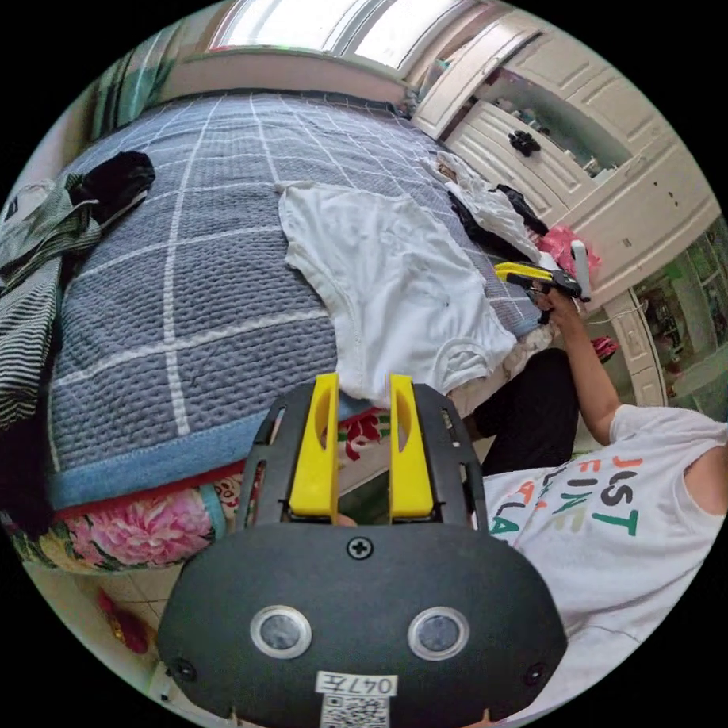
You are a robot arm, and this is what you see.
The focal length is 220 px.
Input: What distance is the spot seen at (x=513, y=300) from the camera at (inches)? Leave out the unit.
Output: 19.1
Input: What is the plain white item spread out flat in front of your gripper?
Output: A white shirt.
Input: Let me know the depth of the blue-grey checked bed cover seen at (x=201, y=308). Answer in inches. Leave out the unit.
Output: 7.1
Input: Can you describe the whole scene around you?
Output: I'm in a bedroom, looking over a bed with a grey-blue quilt crossed by white lines, with a white garment laid out on it and more clothes at either side. A person in a white T-shirt with colourful lettering is on the right, holding another device with yellow jaws. White cabinets and a bright window are in the background.
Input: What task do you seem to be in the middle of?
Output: Folding or sorting clothes.
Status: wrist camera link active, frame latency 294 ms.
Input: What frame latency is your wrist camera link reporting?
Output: The reported frame latency is 294 ms.
